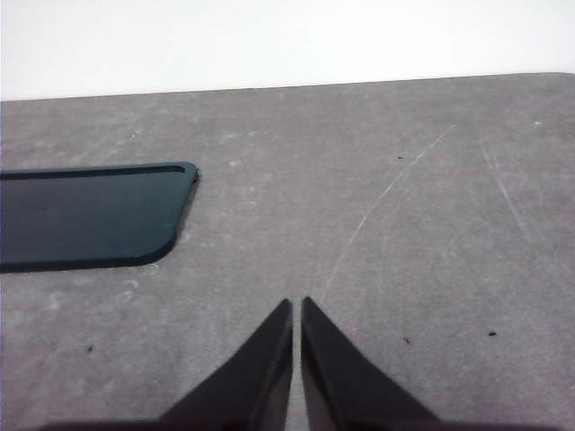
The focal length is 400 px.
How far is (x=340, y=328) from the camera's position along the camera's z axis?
0.257m

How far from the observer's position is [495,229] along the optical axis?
1.096 feet

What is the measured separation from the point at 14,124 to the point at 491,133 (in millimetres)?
654

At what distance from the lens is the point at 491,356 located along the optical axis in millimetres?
235

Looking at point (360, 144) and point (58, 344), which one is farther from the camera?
point (360, 144)

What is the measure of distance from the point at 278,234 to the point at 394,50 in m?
0.466

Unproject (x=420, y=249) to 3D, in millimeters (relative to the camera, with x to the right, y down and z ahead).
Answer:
(98, 27, 317)

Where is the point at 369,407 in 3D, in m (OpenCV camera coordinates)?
(0.013, 0.033, 0.069)

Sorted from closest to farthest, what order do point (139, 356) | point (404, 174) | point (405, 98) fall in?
point (139, 356) → point (404, 174) → point (405, 98)

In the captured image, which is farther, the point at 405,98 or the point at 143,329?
the point at 405,98

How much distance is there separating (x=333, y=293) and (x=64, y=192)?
30.1 cm

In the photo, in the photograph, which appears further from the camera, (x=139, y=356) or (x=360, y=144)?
(x=360, y=144)

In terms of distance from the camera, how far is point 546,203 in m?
0.362

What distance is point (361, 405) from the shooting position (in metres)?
0.070

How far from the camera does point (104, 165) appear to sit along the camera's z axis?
46.6 centimetres

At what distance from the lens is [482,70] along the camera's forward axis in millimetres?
683

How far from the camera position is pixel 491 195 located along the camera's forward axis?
37.8 centimetres

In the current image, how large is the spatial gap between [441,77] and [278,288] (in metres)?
0.554

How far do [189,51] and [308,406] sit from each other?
65.8 centimetres

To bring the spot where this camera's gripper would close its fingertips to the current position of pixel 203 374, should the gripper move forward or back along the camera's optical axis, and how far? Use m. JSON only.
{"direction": "forward", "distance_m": 0.111}

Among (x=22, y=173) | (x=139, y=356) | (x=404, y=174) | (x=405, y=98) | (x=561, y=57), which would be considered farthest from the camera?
(x=561, y=57)

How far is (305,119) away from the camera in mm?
560

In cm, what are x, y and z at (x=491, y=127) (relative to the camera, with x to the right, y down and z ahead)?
(24.5, -10.8, 50.7)

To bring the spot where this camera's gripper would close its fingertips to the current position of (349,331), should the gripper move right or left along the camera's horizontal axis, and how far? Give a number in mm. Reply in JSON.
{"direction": "right", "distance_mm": 33}

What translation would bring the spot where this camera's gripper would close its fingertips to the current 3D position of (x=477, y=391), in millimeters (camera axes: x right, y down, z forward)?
(97, 65, 94)

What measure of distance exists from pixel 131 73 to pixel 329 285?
0.561 metres

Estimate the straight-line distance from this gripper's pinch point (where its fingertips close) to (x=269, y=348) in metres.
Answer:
0.034
